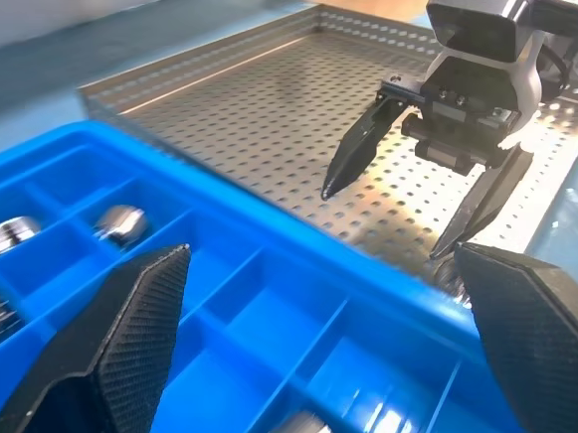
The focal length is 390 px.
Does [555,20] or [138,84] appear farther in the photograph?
[138,84]

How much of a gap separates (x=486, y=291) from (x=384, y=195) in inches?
9.33

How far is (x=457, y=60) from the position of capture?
21.8 cm

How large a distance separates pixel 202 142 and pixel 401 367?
0.282m

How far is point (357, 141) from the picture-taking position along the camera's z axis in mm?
234

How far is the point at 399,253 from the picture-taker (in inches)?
10.61

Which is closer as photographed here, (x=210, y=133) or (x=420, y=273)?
(x=420, y=273)

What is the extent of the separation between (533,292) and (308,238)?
13.1cm

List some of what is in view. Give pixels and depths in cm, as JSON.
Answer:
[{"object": "steel tray", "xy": [260, 102], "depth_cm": 44.7}]

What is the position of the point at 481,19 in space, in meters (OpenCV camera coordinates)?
(0.086, -0.088, 0.175)

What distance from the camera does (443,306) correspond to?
0.551ft

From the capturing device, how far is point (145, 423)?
0.233 ft

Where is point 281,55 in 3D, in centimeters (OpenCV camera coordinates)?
(-1.2, -22.9, 55.3)

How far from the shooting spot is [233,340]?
0.178 metres

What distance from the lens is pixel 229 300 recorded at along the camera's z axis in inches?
8.13

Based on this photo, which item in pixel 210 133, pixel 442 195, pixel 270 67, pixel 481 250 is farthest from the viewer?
pixel 270 67

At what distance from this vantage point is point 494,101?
0.207 meters

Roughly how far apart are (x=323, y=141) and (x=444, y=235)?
0.203 metres
